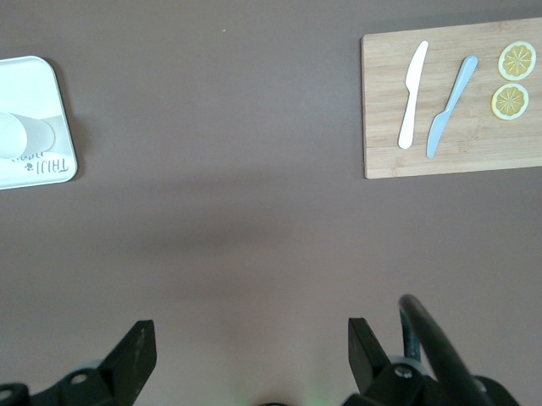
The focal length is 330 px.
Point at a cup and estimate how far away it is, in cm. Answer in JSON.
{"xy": [25, 135], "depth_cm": 52.5}
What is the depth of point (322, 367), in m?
0.680
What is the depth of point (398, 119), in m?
0.560
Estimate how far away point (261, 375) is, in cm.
68.8
